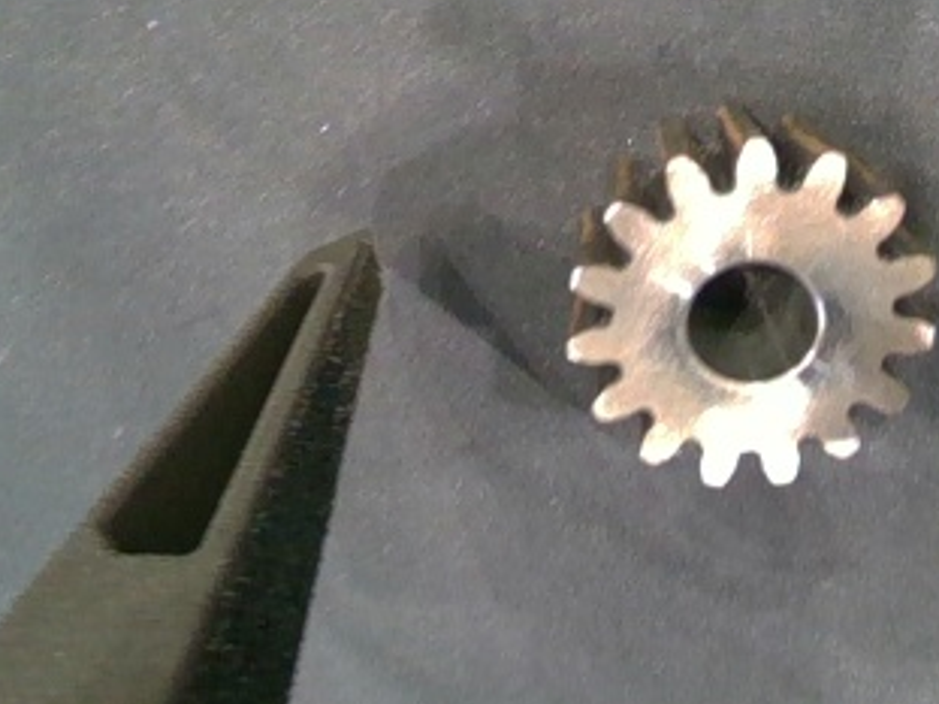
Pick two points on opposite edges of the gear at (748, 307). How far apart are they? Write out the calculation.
Actual size: about 4.0 cm
Edge pixels: (646, 461), (846, 160)
Size in the image = sqrt((846 - 646)^2 + (461 - 160)^2) = 361 px
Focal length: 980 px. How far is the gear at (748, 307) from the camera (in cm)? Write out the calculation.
Depth = focal length * actual size / size in the image = 980 * 4.0 / 361 = 10.9 cm
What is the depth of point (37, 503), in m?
0.15
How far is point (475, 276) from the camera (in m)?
0.14
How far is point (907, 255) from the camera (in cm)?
10.6
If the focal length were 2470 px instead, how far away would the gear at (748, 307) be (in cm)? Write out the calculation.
Depth = focal length * actual size / size in the image = 2470 * 4.0 / 361 = 27.4 cm
